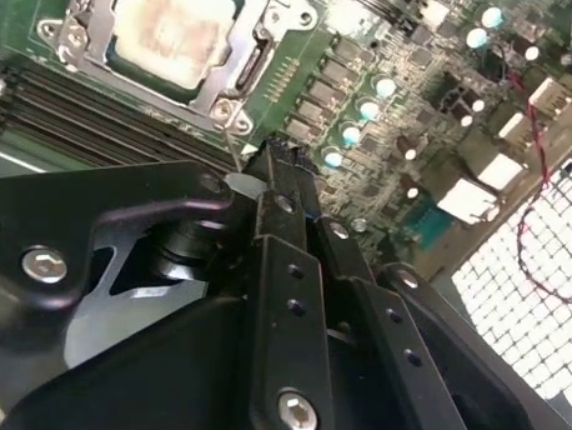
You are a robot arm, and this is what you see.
camera to the surface at <480, 54> longer than camera to the surface at <242, 196>? Return a boolean.
True
Am I right that the surface at <411, 338> is closer to the camera than the surface at <260, 110>, or not? Return a boolean.
True
What is the depth value of the surface at <312, 38>, in centimetres? Tell me briefly.
Looks like 21.0 cm.
Let me know the depth of the surface at <186, 94>. (in centimetres) Tell me briefly.
21.5 cm.
What's the depth to the surface at <265, 39>, in centimetres? Tell me briefly.
The surface at <265, 39> sits about 20.6 cm away.
How far do you reckon the surface at <242, 196> is from the surface at <265, 39>, in centimetres? Tell me briefly.
Approximately 10.8 cm.
Give the 3D distance separating the surface at <260, 110> and the surface at <186, 94>. (in centimetres) Tell me briefly.
Roughly 3.5 cm in a straight line.
